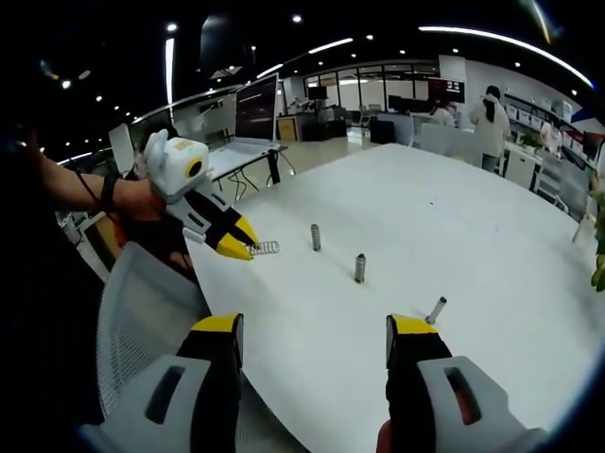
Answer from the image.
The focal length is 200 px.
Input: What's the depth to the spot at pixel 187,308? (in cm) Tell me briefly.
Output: The range from the camera to the spot at pixel 187,308 is 29.2 centimeters.
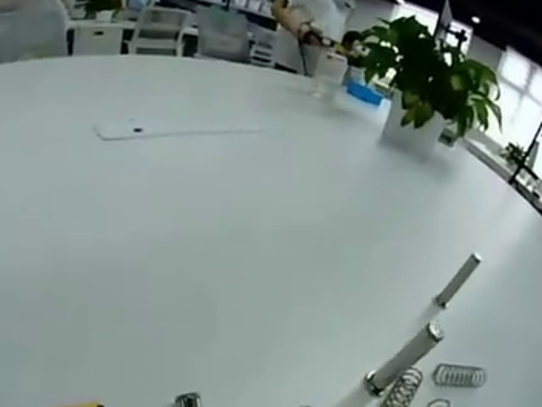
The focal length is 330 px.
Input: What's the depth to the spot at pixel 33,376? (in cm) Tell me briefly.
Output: The range from the camera to the spot at pixel 33,376 is 10.4 centimeters.
